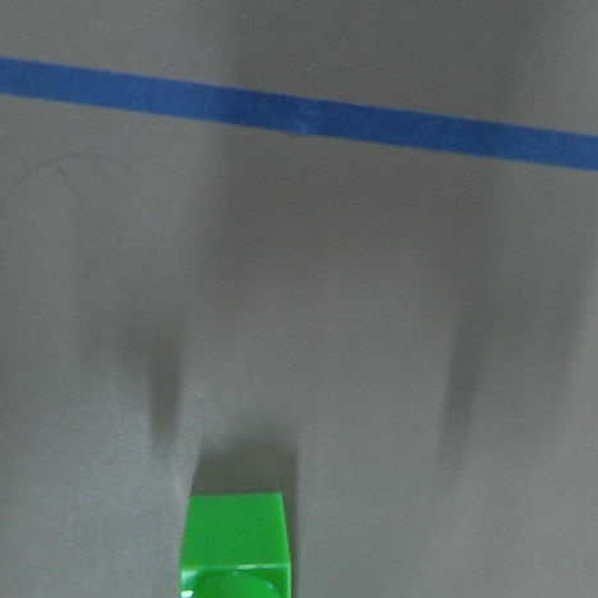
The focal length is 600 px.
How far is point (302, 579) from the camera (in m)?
0.209
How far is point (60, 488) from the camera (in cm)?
19.9
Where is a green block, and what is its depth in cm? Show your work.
Location: (235, 565)
Edge pixels: (182, 556), (288, 556)
Size in pixels = 288 - 182 = 106 px
Real size ≈ 3.1 cm
Depth = focal length · real size / size in pixels = 600 · 3.1 / 106 = 17.5 cm
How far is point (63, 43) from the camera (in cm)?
17.0
